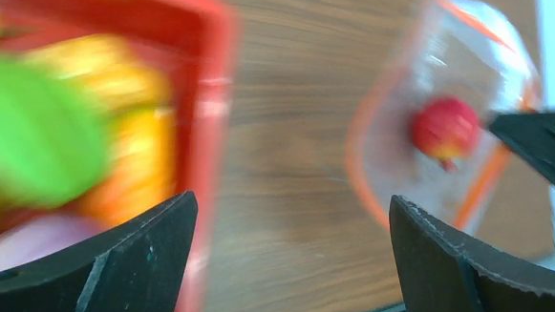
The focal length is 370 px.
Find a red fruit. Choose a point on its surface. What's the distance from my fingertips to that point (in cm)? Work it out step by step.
Where the fingertips would meet: at (291, 204), depth ≈ 14.8 cm
Red fruit: at (444, 130), depth ≈ 44.6 cm
Ahead = object depth - fingertip depth = 44.6 - 14.8 = 29.8 cm
Right of the fingertips ≈ 16.7 cm
Down from the fingertips ≈ -4.0 cm
Total distance = sqrt(ahead^2 + right^2 + down^2) = sqrt(29.8^2 + 16.7^2 + (-4.0)^2) = 34.4 cm
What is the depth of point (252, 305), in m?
0.335
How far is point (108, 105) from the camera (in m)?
0.255
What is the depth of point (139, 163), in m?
0.240
